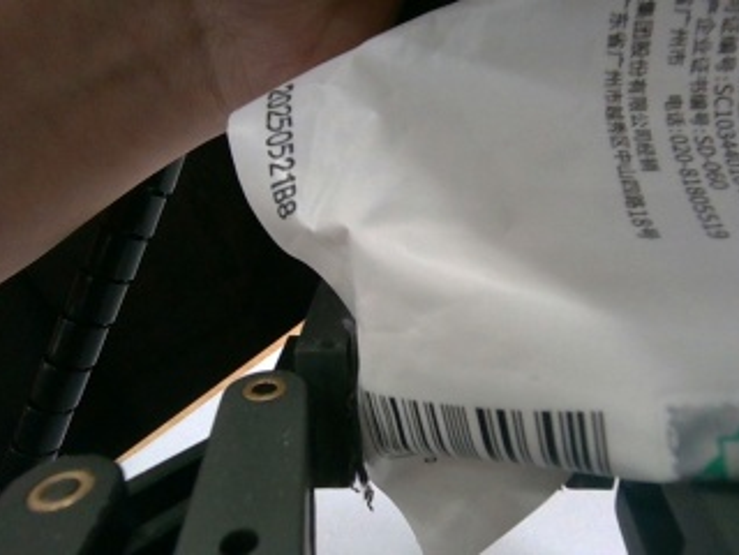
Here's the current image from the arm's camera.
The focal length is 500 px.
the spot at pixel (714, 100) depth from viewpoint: 2.3 inches
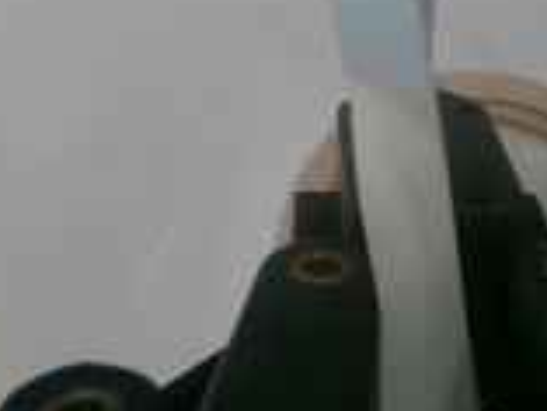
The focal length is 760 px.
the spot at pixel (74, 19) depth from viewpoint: 9.8 inches
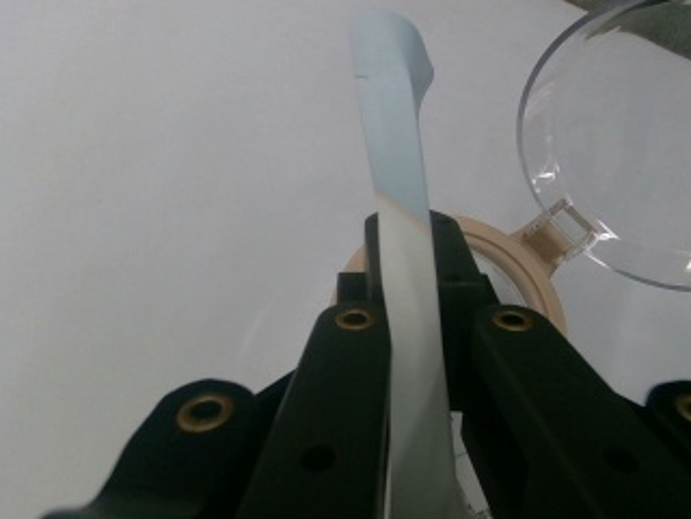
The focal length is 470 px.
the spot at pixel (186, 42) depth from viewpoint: 11.4 inches
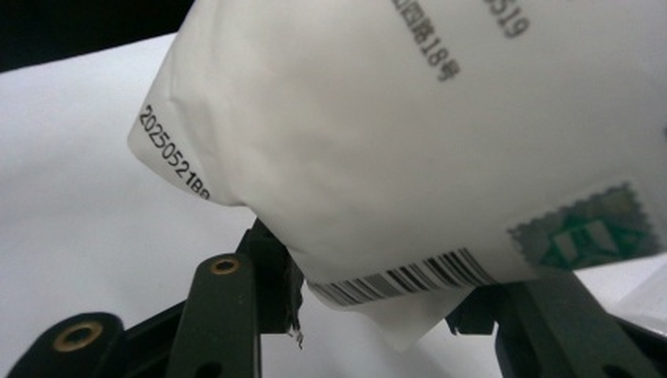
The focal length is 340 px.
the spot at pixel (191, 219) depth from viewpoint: 6.7 inches
